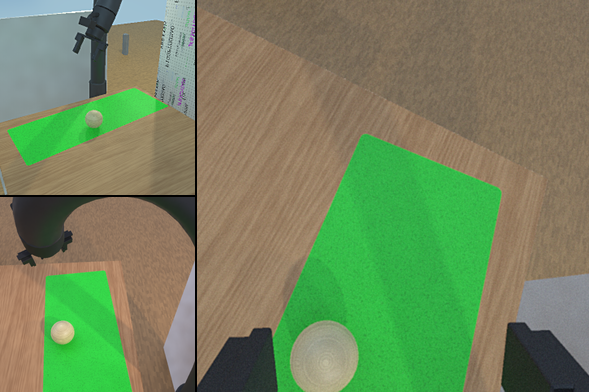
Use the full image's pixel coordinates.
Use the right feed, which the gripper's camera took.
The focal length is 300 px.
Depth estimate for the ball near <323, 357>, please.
10.6 inches
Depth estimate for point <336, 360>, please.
10.7 inches
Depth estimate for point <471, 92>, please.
57.5 inches
